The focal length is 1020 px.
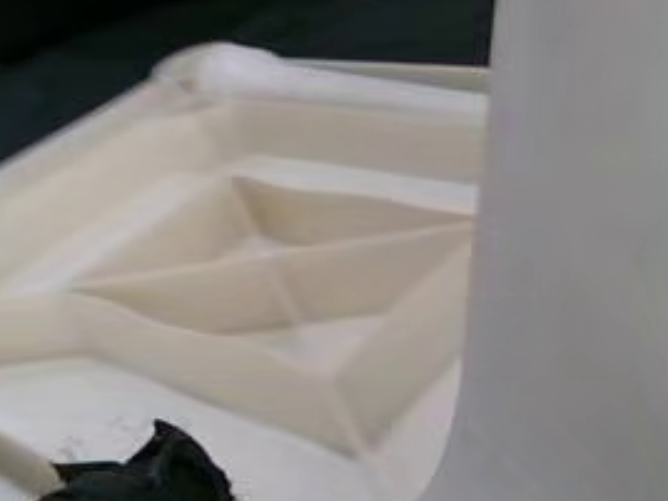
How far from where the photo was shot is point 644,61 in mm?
67

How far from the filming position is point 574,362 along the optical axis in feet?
0.230

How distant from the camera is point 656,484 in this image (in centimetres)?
6.7

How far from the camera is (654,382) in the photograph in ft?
0.220

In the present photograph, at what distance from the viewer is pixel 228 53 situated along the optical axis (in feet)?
1.985

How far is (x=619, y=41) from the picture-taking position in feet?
0.222

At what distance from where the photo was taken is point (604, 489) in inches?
2.72

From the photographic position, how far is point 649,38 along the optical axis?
0.067m
